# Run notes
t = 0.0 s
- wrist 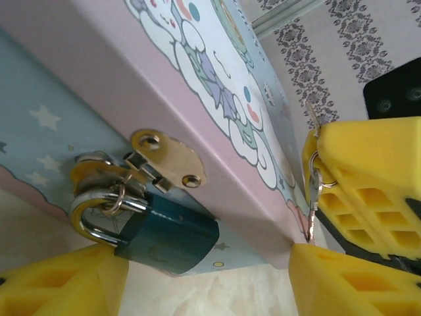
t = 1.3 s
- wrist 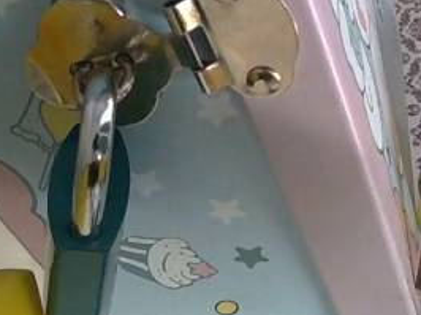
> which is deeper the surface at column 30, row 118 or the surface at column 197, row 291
The surface at column 197, row 291.
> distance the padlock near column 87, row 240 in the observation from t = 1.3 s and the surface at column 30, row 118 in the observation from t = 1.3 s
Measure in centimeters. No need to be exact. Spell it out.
Three centimetres.
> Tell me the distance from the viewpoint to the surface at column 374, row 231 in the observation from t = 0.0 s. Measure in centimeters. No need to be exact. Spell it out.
Eleven centimetres.
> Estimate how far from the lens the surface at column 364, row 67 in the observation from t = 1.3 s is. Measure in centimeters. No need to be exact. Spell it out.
Eleven centimetres.
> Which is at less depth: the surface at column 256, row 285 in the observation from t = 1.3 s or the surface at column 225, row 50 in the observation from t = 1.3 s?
The surface at column 225, row 50 in the observation from t = 1.3 s.
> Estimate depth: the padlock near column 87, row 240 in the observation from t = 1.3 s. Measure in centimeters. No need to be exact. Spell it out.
Nine centimetres.
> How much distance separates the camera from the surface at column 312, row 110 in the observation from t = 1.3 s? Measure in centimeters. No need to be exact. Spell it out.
Nine centimetres.
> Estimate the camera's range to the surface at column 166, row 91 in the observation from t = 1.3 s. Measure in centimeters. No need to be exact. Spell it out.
Ten centimetres.
